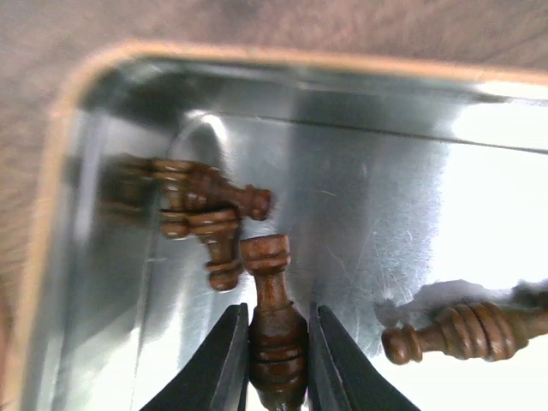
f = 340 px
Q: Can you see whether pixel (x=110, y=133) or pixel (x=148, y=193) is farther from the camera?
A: Ranking pixel (x=110, y=133) and pixel (x=148, y=193) by depth, the farther comes out as pixel (x=148, y=193).
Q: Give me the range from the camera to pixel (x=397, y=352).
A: From the viewpoint of this photo, pixel (x=397, y=352) is 99 millimetres away.
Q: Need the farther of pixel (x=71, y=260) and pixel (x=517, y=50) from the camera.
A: Of the pair pixel (x=71, y=260) and pixel (x=517, y=50), the one farther out is pixel (x=517, y=50).
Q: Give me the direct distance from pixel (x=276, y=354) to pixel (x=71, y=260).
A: The actual distance between pixel (x=276, y=354) and pixel (x=71, y=260) is close to 56 millimetres.
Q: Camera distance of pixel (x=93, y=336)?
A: The depth at pixel (x=93, y=336) is 98 millimetres.
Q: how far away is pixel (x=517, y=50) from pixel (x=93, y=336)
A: The Euclidean distance from pixel (x=93, y=336) to pixel (x=517, y=50) measures 164 millimetres.
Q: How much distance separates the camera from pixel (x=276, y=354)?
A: From where the picture was taken, pixel (x=276, y=354) is about 85 millimetres away.
